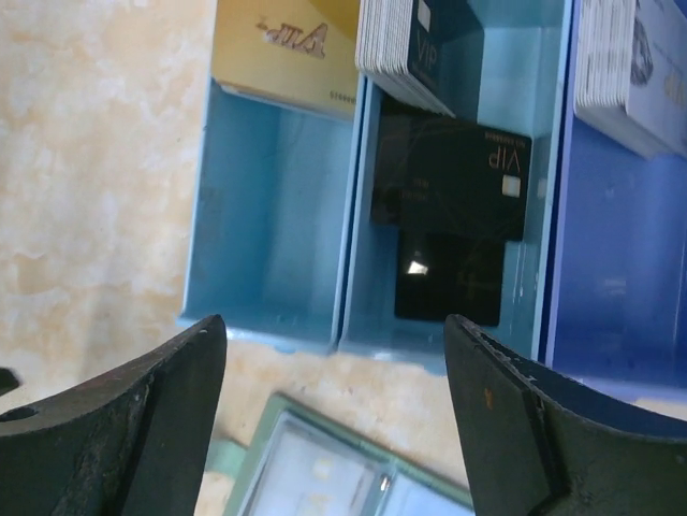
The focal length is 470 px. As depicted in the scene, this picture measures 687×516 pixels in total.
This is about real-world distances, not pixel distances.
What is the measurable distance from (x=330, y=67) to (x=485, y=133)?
0.080 m

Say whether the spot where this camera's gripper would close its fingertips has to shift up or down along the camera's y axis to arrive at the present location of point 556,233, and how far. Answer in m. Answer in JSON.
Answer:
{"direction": "up", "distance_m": 0.030}

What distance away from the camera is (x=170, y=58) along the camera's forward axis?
29.7 cm

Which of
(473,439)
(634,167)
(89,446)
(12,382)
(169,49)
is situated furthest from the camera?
(169,49)

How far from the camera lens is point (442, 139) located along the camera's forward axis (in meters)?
0.213

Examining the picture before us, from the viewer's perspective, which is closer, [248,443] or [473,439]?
[473,439]

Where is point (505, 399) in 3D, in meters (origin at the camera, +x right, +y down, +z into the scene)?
(0.033, 0.029, 0.095)

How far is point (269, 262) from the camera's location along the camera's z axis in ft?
0.876

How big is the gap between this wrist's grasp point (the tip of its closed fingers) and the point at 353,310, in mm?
43

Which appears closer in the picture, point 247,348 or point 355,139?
point 355,139

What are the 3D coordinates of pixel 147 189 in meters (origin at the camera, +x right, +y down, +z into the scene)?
(-0.126, -0.044, 0.299)

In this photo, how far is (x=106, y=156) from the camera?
308 millimetres

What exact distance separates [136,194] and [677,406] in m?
0.326

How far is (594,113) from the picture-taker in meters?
0.169

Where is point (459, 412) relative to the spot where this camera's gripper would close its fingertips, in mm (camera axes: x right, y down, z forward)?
(36, 22, -19)

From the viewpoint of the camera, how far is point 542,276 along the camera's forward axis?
162mm

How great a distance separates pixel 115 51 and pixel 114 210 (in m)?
0.106

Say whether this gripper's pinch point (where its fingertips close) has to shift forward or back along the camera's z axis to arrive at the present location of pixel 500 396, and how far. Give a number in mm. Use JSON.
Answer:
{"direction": "back", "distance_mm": 51}

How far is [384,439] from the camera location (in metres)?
0.254

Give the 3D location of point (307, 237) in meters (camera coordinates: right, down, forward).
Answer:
(-0.020, -0.012, 0.264)

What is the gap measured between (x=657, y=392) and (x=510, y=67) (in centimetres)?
16.7

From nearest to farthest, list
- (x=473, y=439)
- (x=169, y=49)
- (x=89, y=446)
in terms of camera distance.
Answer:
(x=89, y=446) → (x=473, y=439) → (x=169, y=49)

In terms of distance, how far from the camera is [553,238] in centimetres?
16.1

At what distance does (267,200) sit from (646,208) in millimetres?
190

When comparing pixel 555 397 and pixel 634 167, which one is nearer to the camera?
pixel 555 397

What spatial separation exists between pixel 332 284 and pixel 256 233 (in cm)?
5.0

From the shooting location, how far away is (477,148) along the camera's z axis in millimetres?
219
